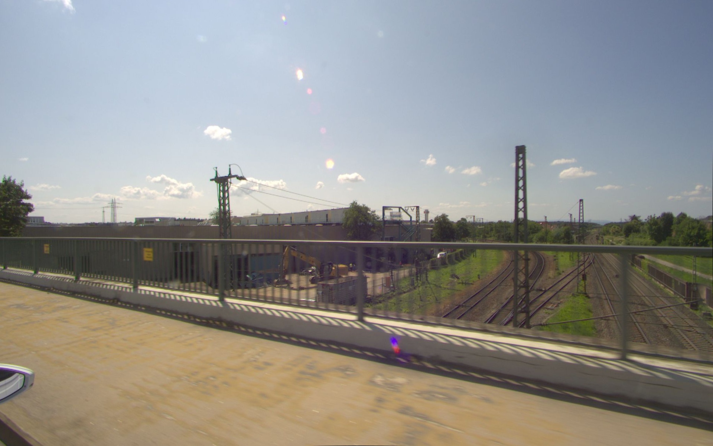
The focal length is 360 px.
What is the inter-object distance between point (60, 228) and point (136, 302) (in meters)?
65.7

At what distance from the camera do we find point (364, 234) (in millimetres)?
78280

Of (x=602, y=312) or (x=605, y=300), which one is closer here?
(x=602, y=312)

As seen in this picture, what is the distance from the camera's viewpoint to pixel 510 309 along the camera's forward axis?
4212 centimetres

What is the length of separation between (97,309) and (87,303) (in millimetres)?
840

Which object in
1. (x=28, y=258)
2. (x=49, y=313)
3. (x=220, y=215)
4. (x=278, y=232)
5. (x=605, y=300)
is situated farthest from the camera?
(x=278, y=232)

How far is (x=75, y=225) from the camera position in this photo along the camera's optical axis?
57188mm

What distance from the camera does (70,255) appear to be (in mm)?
8434

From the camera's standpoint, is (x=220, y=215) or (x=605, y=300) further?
(x=605, y=300)

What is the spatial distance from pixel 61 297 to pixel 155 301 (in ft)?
8.89

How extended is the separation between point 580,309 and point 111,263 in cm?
4582

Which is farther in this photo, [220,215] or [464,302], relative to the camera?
[464,302]

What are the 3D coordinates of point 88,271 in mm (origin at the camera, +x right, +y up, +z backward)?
(-5769, -865, -7822)

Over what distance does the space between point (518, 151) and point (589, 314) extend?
32606mm

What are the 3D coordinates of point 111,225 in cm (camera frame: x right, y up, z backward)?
(-4052, 62, -6013)

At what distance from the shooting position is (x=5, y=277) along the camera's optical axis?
1015 centimetres

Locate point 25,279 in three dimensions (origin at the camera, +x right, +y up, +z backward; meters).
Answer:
(-8.49, -1.22, -9.34)

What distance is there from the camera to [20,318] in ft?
18.5

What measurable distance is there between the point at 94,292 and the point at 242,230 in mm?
66453

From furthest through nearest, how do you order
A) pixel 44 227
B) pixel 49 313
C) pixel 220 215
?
pixel 44 227, pixel 220 215, pixel 49 313

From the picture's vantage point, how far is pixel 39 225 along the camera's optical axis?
5542 centimetres

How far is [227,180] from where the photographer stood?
24.0 m

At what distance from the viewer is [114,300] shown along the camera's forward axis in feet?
22.0
